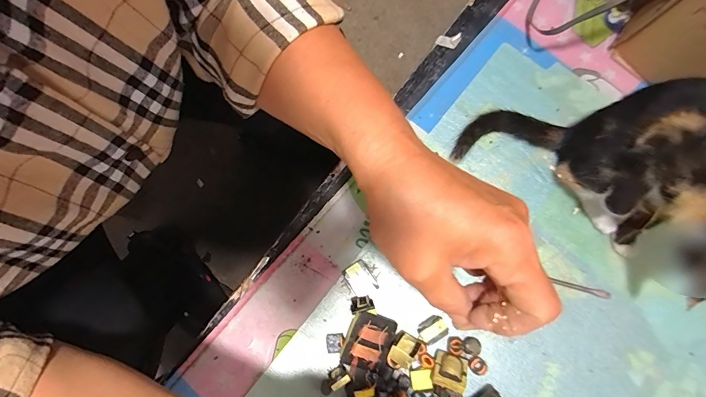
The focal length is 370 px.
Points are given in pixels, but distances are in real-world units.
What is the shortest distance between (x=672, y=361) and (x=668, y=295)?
74 mm

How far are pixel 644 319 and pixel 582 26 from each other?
39.8 cm

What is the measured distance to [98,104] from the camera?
0.754ft

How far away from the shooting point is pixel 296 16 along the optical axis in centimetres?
23.7

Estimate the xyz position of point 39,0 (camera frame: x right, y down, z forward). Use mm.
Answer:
(-150, -94, 177)

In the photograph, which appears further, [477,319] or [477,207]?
[477,319]

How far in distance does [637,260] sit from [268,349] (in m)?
0.448

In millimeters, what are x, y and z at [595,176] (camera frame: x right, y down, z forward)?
(263, -24, 399)

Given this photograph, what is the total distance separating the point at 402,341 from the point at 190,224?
20.37 inches

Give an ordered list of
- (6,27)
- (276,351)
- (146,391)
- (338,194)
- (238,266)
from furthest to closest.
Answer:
(238,266)
(338,194)
(276,351)
(146,391)
(6,27)

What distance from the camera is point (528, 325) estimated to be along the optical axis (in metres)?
0.189

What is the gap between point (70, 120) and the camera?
0.219m

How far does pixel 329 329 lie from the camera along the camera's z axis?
1.396ft

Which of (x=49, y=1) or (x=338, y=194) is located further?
(x=338, y=194)

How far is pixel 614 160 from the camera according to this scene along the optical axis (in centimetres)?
37.3

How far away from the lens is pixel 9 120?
0.621 feet

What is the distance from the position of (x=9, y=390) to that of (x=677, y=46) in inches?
27.23

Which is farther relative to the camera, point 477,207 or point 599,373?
point 599,373

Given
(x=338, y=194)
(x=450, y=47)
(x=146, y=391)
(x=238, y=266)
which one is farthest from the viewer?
(x=238, y=266)

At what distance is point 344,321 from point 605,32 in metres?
0.538

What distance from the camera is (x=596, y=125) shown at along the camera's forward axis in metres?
0.407

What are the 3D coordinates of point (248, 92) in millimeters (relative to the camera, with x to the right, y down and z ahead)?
(-72, -73, 255)

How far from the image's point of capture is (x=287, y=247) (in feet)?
1.484
